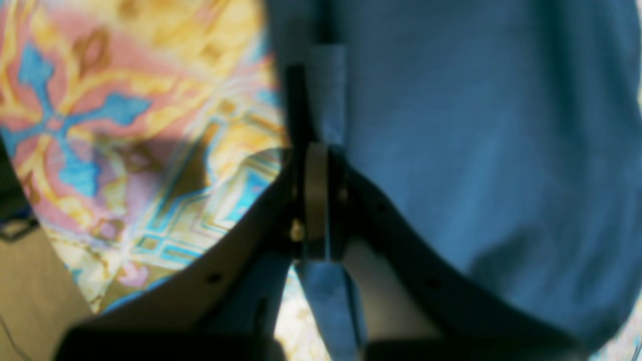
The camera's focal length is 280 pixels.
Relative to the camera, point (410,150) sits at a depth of 0.14m.
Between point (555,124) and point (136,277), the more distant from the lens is point (555,124).
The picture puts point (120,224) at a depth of 0.12m.
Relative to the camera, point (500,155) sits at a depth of 0.15m.
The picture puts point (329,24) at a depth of 0.12m.
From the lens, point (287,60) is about 0.12m away.
